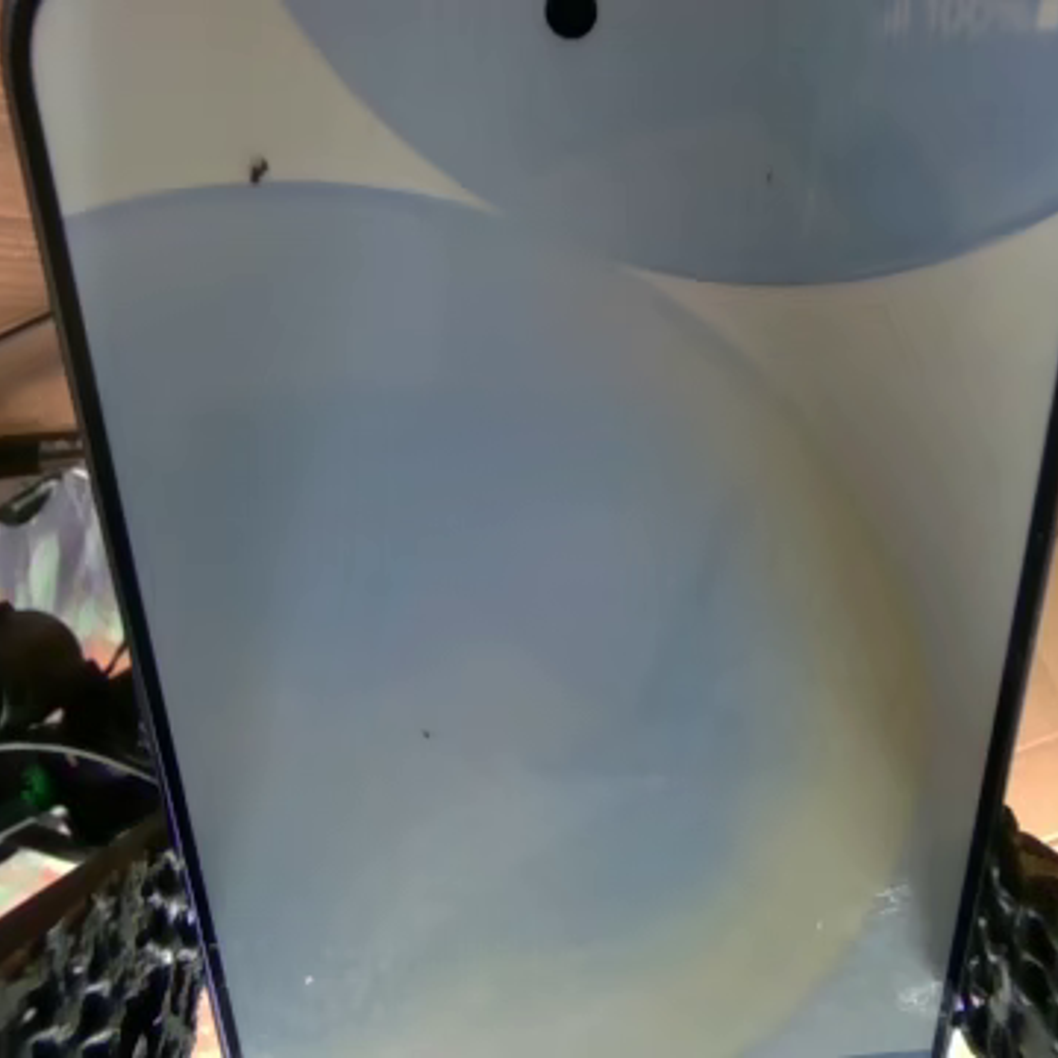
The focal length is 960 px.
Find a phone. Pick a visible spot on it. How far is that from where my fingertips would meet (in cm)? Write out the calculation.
Where the fingertips would meet: at (595, 869), depth ≈ 9.5 cm
Phone: at (580, 292), depth ≈ 6.6 cm
Ahead = object depth - fingertip depth = 6.6 - 9.5 = -2.9 cm
Right of the fingertips ≈ -0.1 cm
Down from the fingertips ≈ -5.0 cm
Distance = sqrt(ahead^2 + right^2 + down^2) = sqrt((-2.9)^2 + (-0.1)^2 + (-5.0)^2) = 5.8 cm
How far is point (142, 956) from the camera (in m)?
0.078
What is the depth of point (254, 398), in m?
0.069
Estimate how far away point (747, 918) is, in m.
0.086
